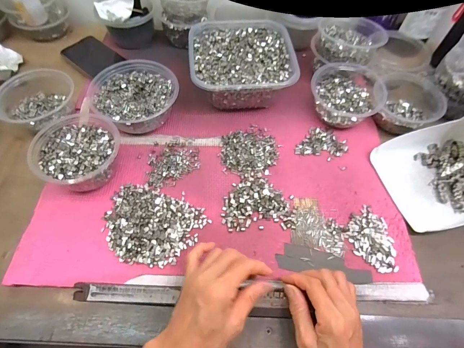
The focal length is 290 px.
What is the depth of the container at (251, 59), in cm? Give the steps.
Endpoints: (188, 65), (299, 65)
Actual size ≈ 19.9 cm
Size in the image = 299 - 188 = 111 px
Depth = focal length * actual size / size in the image = 290 * 19.9 / 111 = 52.0 cm
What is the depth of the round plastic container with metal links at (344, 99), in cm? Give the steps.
Endpoints: (311, 93), (387, 93)
Actual size ≈ 13.0 cm
Size in the image = 387 - 311 = 76 px
Depth = focal length * actual size / size in the image = 290 * 13.0 / 76 = 49.6 cm
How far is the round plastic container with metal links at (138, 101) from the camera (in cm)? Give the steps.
Endpoints: (85, 96), (177, 96)
Actual size ≈ 15.4 cm
Size in the image = 177 - 85 = 92 px
Depth = focal length * actual size / size in the image = 290 * 15.4 / 92 = 48.5 cm
